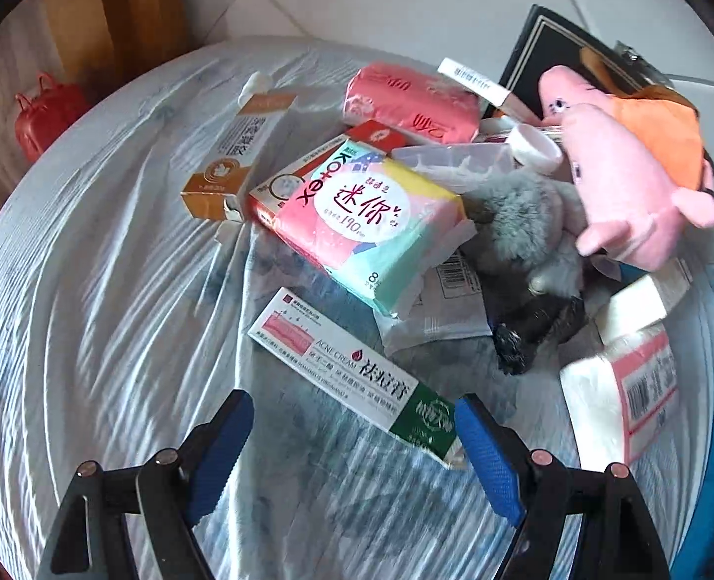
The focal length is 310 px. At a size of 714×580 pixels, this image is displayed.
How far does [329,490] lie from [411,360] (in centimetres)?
10.2

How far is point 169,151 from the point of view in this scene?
26.5cm

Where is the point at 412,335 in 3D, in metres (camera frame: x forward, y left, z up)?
(0.200, -0.037, -0.030)

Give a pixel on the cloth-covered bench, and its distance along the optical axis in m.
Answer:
(104,302), 0.181 m

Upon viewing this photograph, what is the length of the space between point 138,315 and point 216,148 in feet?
0.496

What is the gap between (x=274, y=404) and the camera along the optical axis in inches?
6.93

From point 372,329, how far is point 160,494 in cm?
17.2

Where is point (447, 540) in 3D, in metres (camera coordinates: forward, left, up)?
(0.149, -0.064, -0.169)

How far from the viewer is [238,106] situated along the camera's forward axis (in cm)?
31.4

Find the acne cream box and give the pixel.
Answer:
(352, 375)

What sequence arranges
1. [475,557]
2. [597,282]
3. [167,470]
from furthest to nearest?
[597,282] > [475,557] > [167,470]

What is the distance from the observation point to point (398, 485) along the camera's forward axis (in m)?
0.165

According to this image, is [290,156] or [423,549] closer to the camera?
[423,549]

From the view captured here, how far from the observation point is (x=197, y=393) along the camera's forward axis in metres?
0.166

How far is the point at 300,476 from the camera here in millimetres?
159

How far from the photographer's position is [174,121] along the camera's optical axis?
0.294 metres

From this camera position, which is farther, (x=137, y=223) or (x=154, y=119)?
(x=154, y=119)

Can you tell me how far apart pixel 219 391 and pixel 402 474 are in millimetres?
128

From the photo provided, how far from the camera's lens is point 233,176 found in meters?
0.206
